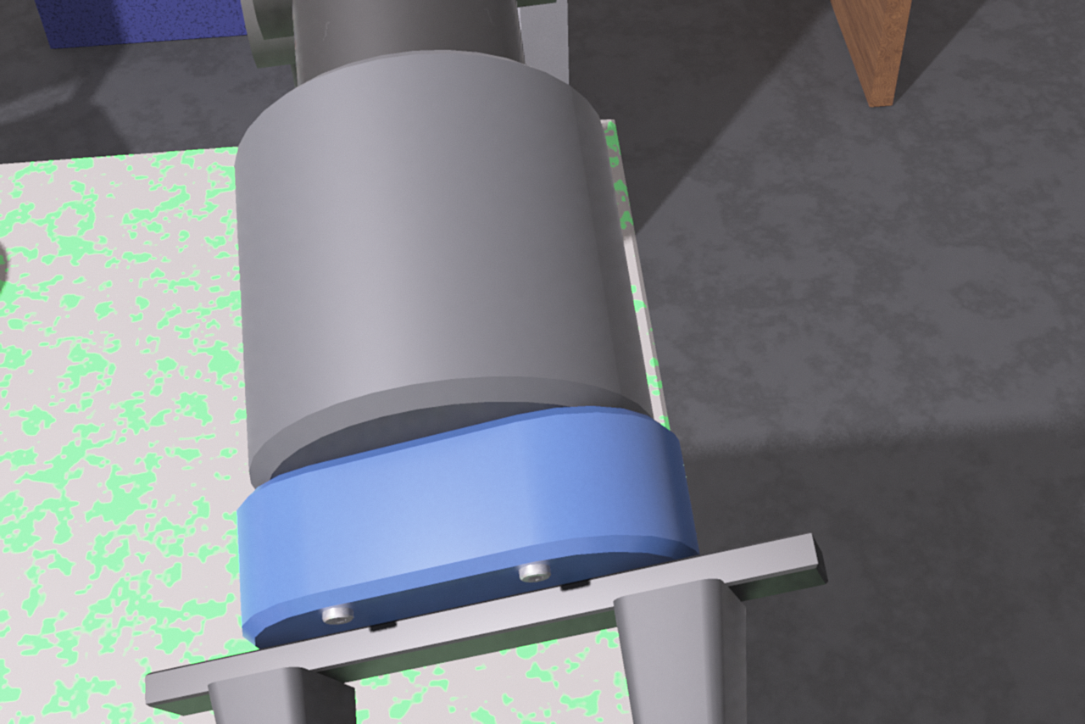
From the viewpoint of this photo, the spot at pixel <914, 116> is 196 centimeters away.
The z-distance from the camera to the spot at pixel <724, 135> is 195 centimeters.
The estimated depth of the spot at pixel <631, 260> from the camera is 62 centimeters.
The scene depth at the spot at pixel <844, 270> is 177 centimeters.
